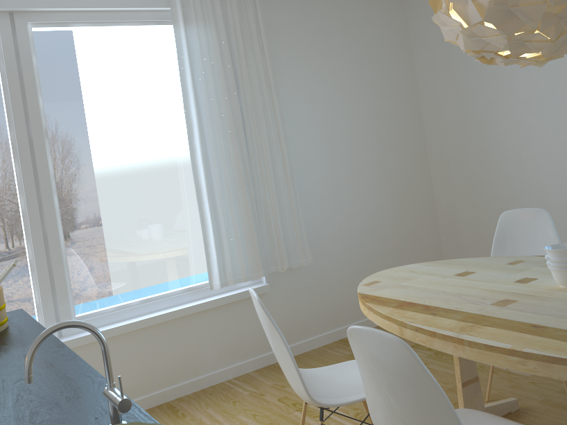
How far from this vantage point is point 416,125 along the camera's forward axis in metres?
5.04

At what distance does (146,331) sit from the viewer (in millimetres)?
3837

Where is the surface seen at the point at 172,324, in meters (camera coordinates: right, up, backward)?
(-0.70, -0.70, -3.93)

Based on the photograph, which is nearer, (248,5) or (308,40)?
(248,5)

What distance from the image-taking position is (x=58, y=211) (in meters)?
3.63

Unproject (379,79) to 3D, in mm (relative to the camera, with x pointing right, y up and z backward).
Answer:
(766, 1060, -4830)

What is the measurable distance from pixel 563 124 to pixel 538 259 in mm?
1479

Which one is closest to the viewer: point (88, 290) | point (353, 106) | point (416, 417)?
point (416, 417)

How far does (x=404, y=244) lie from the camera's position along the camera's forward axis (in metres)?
4.96

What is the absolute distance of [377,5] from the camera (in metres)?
4.83

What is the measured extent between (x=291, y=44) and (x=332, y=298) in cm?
189

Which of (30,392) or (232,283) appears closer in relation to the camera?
(30,392)

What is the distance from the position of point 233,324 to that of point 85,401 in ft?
9.31

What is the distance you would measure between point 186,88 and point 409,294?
2.06 metres

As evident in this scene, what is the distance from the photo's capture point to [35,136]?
11.6 feet

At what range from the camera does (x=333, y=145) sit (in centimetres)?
459

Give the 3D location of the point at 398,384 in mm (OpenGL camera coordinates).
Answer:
(305, -455, -1686)

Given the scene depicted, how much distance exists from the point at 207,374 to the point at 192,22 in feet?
7.49

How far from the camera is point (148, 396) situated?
384 centimetres

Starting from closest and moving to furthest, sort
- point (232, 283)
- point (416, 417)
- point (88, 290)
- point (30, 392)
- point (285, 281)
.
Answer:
point (30, 392)
point (416, 417)
point (88, 290)
point (232, 283)
point (285, 281)

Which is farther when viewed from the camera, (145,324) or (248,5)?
(248,5)

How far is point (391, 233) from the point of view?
488cm

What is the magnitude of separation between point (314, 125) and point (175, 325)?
172 cm
